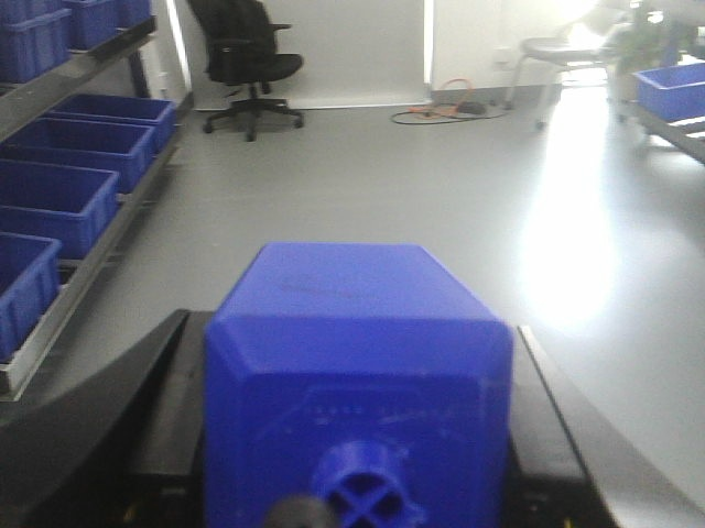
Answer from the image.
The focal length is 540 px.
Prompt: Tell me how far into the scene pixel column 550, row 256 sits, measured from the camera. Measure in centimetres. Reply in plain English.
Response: Pixel column 550, row 256 appears at a camera distance of 205 centimetres.

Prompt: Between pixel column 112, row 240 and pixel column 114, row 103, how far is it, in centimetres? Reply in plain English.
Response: Straight-line distance, pixel column 114, row 103 to pixel column 112, row 240: 105 centimetres.

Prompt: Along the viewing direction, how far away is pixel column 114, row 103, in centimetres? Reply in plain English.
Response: As far as I can tell, pixel column 114, row 103 is 270 centimetres from the camera.

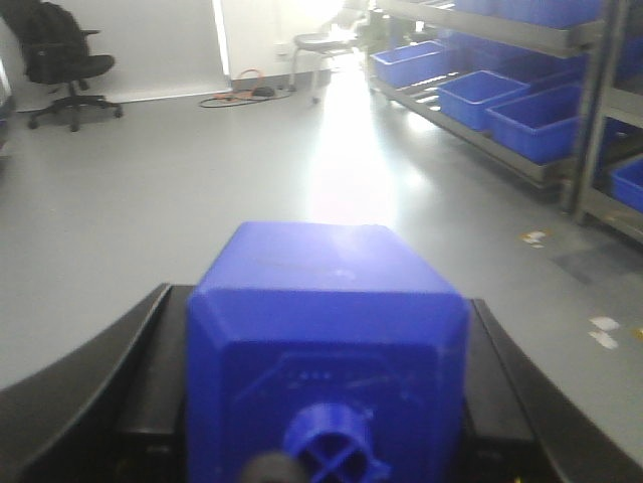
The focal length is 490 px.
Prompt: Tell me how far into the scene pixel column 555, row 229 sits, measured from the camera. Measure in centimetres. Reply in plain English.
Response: Pixel column 555, row 229 appears at a camera distance of 205 centimetres.

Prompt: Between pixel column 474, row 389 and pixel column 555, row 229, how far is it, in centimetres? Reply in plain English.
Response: Straight-line distance, pixel column 555, row 229 to pixel column 474, row 389: 219 centimetres.

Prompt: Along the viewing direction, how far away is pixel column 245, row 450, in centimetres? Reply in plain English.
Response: As far as I can tell, pixel column 245, row 450 is 8 centimetres from the camera.

